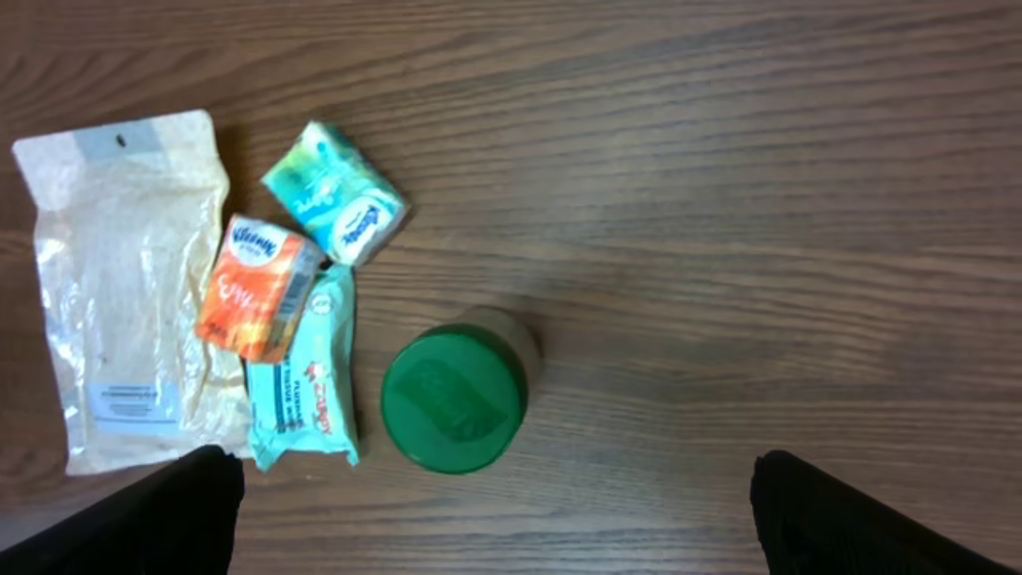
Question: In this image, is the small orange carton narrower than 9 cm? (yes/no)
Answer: yes

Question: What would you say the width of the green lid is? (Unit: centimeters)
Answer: 6.3 cm

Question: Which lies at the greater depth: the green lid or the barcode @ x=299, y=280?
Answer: the barcode

